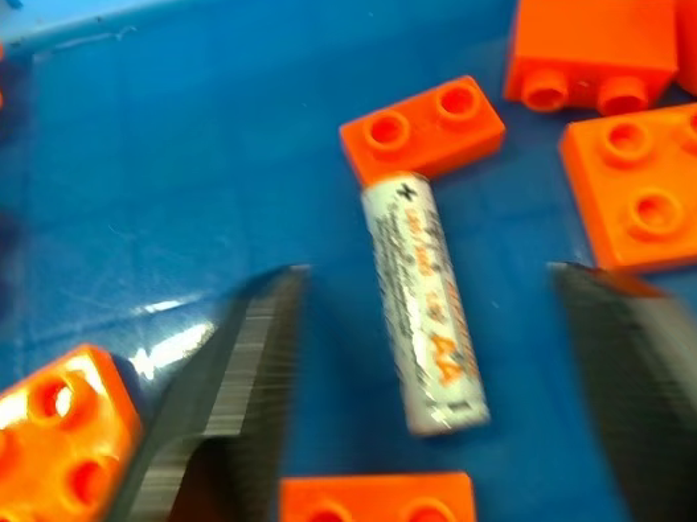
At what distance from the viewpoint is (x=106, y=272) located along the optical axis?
12.3 cm

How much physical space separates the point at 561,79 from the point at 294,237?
0.070 meters

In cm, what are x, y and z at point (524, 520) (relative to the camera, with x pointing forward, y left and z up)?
(9.6, -3.2, -4.7)

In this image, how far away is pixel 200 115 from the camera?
5.31 inches

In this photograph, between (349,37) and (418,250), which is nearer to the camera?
(418,250)

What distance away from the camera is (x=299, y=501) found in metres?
0.090

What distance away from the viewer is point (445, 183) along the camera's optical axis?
0.120m

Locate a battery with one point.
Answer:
(426, 303)

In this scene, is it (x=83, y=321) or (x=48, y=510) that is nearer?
(x=48, y=510)

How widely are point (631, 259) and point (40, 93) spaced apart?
15.3 cm

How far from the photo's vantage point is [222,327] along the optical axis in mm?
78

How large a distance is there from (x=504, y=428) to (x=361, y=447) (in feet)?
0.091

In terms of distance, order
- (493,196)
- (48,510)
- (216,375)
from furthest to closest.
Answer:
(493,196), (48,510), (216,375)

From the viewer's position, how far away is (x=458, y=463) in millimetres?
100

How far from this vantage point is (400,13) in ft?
0.453

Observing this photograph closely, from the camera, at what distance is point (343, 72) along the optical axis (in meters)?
0.134

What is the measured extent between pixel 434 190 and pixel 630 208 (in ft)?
0.132

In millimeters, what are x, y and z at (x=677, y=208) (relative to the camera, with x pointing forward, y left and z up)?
(100, -64, 10)
